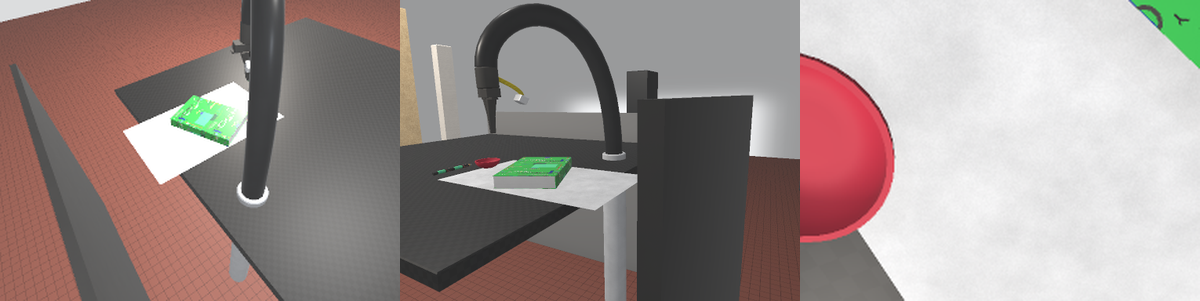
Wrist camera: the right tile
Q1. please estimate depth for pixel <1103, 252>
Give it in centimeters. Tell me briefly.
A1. 26.3 cm, roughly.

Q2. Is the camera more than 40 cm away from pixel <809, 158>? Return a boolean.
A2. false

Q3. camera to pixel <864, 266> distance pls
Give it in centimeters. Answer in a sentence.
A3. The depth is 26.6 cm.

